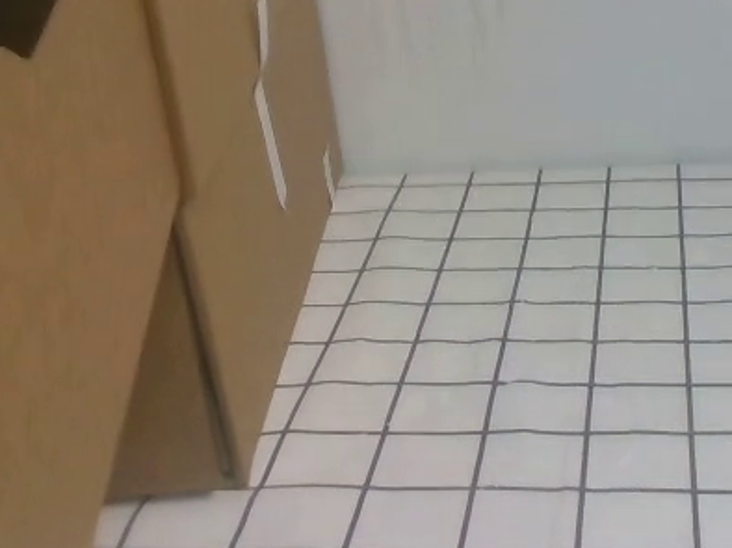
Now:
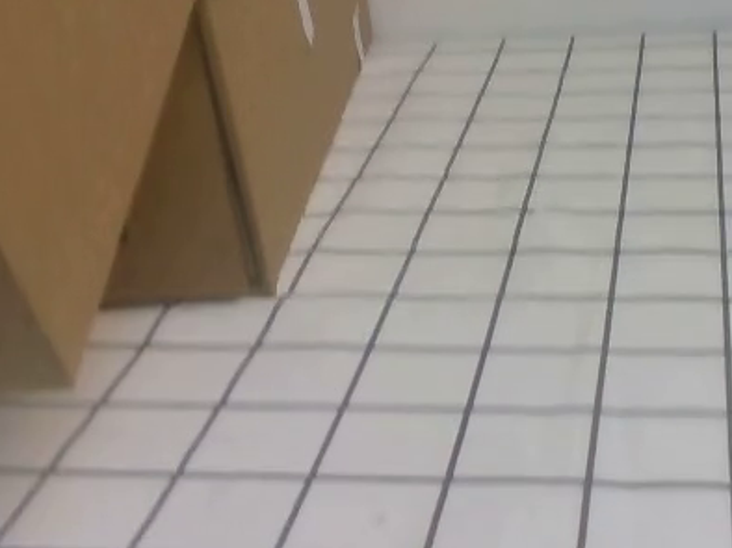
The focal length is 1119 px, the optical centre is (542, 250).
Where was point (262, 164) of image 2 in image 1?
[236, 356]
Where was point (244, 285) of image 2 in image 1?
[217, 478]
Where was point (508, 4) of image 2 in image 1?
[475, 141]
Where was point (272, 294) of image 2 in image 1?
[245, 485]
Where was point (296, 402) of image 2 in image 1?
out of view
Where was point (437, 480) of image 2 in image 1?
out of view
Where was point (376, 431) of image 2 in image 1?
out of view
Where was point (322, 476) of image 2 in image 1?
out of view
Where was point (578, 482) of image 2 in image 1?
out of view
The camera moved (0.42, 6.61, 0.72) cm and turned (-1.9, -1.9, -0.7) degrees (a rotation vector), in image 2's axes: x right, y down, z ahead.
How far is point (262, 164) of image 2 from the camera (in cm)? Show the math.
In image 1: (236, 356)
Lens distortion: small
Without the rotation = (236, 356) rotated by (1.9, 1.9, 0.7) degrees = (275, 314)
Disparity in y = 314 - 164 = 150 px
Pixels from centre = 314 - 250 = 64 px
Depth = (focal length * move down - pixels from centre * move ahead) / disparity = (1119 * 6.61 - 64 * 0.72) / 150 = (7396.59 - 46.08) / 150 = 7350.51 / 150 = 49.0 cm
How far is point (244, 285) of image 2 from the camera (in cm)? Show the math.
In image 1: (217, 478)
Lens distortion: small
Without the rotation = (217, 478) rotated by (1.9, 1.9, 0.7) degrees = (256, 434)
Disparity in y = 434 - 285 = 149 px
Pixels from centre = 434 - 250 = 184 px
Depth = (focal length * move down - pixels from centre * move ahead) / disparity = (1119 * 6.61 - 184 * 0.72) / 149 = (7396.59 - 132.48) / 149 = 7264.11 / 149 = 48.8 cm
